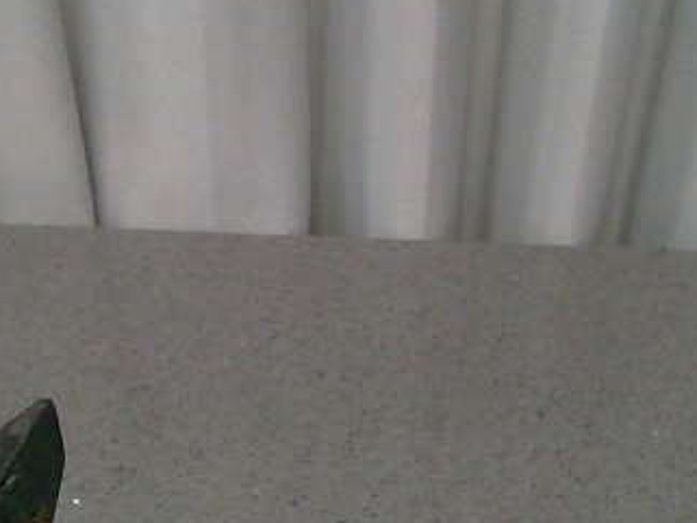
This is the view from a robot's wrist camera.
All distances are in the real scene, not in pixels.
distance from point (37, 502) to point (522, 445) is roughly 0.441 m
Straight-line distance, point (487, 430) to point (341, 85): 0.289 m.
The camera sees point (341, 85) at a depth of 0.660 m.
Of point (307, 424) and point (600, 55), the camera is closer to point (307, 424).
